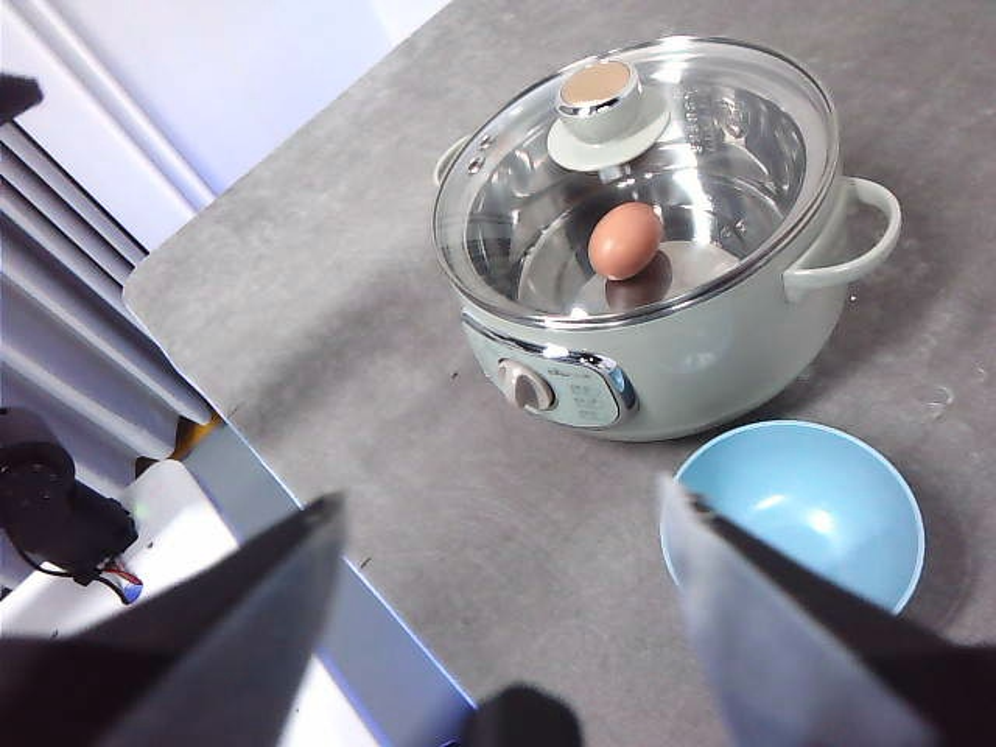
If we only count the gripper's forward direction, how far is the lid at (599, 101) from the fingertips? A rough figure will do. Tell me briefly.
Approx. 281 mm.
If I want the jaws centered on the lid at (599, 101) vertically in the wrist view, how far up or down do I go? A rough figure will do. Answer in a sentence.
Offset is 71 mm up.
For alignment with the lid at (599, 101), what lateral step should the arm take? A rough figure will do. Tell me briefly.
48 mm right, roughly.
